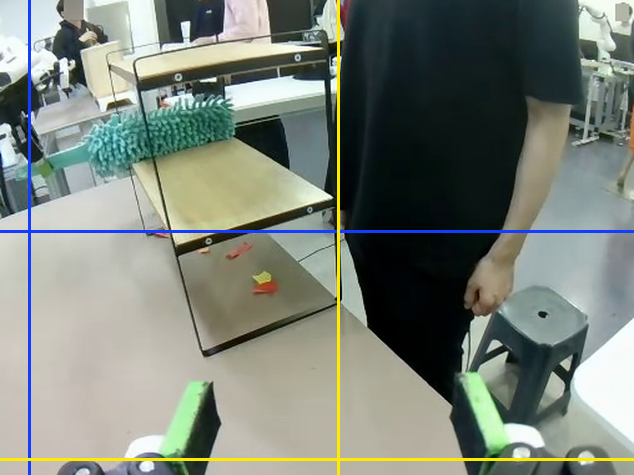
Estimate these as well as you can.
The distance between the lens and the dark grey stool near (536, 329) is 1.166 metres.
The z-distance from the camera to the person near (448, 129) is 0.562 metres.
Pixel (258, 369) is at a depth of 0.527 metres.
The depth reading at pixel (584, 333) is 1.156 metres.
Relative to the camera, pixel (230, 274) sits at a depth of 0.714 metres.
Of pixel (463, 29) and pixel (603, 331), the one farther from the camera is pixel (603, 331).
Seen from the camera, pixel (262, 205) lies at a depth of 0.551 metres.
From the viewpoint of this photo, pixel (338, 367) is 0.524 metres away.
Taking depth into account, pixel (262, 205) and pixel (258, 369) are 0.202 metres apart.
